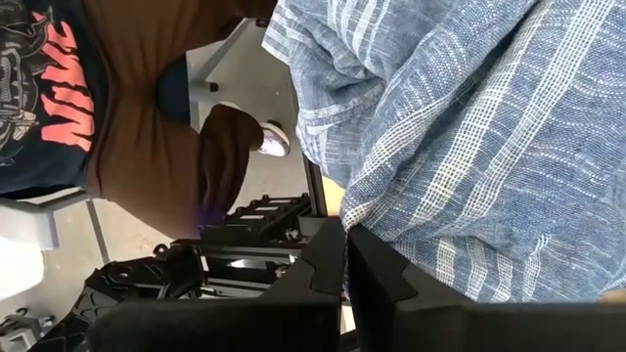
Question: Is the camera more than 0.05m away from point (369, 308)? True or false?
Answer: True

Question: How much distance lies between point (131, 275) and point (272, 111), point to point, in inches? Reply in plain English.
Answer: A string stretched from point (131, 275) to point (272, 111) would measure 34.2in.

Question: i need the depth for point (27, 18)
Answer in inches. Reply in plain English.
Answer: Point (27, 18) sits 23.0in from the camera.

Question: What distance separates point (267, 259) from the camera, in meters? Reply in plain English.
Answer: From the viewpoint of this photo, point (267, 259) is 0.432m away.

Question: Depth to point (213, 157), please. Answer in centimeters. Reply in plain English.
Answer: The depth of point (213, 157) is 76.4cm.

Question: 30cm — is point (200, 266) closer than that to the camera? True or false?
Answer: False

